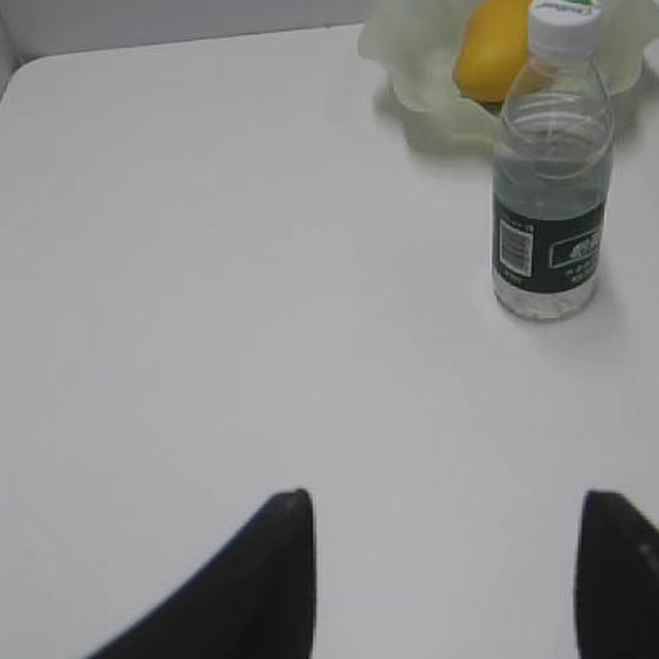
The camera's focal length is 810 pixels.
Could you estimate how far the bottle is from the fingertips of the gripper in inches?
11.2 inches
